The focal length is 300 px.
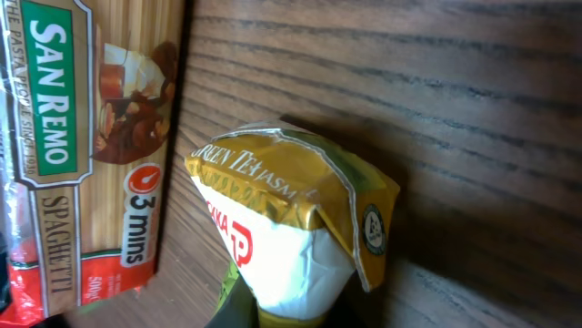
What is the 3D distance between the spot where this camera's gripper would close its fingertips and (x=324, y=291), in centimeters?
3.7

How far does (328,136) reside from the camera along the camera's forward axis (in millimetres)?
102

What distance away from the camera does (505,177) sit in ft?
0.247

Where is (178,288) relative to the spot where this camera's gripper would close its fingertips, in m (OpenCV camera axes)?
(-0.070, 0.046, 0.093)

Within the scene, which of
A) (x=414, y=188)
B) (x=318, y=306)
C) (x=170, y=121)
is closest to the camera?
(x=318, y=306)

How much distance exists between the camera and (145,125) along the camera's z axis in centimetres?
13.3

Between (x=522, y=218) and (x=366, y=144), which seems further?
(x=366, y=144)

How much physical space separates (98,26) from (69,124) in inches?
1.56

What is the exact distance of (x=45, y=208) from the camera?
130mm

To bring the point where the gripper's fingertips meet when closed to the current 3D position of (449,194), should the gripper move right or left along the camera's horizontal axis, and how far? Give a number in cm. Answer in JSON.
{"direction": "right", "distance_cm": 4.6}

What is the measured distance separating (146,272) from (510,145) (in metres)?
0.202

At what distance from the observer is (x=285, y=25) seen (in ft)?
0.339

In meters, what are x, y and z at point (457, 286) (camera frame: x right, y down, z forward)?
(0.051, 0.037, 0.088)

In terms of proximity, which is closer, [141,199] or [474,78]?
[474,78]

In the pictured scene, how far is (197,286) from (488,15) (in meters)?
0.182

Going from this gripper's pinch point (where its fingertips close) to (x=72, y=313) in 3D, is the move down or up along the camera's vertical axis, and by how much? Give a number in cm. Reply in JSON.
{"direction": "down", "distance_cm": 15.2}

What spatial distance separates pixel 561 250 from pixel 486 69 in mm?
48

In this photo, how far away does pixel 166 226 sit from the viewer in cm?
18.0

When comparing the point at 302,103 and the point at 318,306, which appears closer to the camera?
the point at 318,306

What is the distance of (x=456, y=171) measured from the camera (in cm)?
8.2

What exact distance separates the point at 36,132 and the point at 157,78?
4.9cm

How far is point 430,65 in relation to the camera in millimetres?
80

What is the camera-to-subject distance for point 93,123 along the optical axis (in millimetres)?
119

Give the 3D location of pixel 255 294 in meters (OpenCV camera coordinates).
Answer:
(-0.007, 0.029, 0.064)

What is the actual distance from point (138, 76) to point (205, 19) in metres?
0.037

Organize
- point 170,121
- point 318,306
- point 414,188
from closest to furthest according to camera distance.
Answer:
point 318,306, point 414,188, point 170,121

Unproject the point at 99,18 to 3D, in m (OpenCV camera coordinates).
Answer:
(-0.066, -0.050, 0.102)
